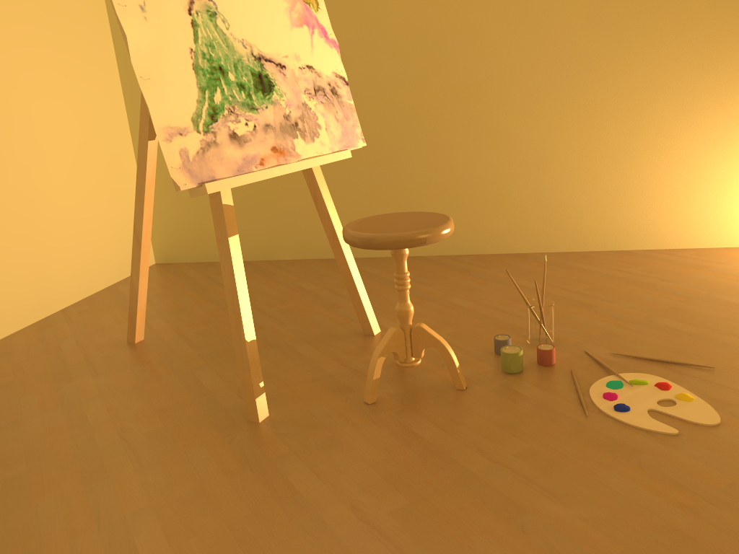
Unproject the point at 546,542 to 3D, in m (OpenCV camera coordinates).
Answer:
(0.37, 0.56, 1.35)

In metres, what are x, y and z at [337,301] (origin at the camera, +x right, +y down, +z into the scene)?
(-0.15, 0.12, 3.06)

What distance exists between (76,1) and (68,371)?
7.14 feet

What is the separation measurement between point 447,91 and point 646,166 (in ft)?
3.63

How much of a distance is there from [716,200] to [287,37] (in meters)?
2.35

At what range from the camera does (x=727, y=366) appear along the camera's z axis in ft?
6.70

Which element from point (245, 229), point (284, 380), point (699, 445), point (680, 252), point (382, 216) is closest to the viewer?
point (699, 445)

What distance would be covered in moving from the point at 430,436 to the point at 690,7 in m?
2.54

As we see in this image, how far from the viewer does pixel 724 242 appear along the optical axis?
3.32 metres

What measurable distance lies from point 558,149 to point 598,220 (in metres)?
0.44

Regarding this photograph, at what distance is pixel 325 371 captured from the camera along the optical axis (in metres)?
2.29

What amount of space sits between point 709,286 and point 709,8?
1.35 metres

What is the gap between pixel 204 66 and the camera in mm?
1889

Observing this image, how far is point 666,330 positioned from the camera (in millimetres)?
2360

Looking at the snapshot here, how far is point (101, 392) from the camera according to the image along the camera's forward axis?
7.54 feet

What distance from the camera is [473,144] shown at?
11.4 ft

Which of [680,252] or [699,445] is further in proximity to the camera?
[680,252]

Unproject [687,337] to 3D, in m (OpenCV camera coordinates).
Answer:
(1.13, 0.22, 2.28)

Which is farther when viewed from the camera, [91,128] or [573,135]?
[91,128]

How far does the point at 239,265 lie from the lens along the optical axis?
6.49 feet

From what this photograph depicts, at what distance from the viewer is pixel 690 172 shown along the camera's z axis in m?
3.26

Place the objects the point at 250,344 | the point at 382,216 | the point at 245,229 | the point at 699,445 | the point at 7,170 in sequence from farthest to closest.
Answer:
the point at 245,229, the point at 7,170, the point at 382,216, the point at 250,344, the point at 699,445
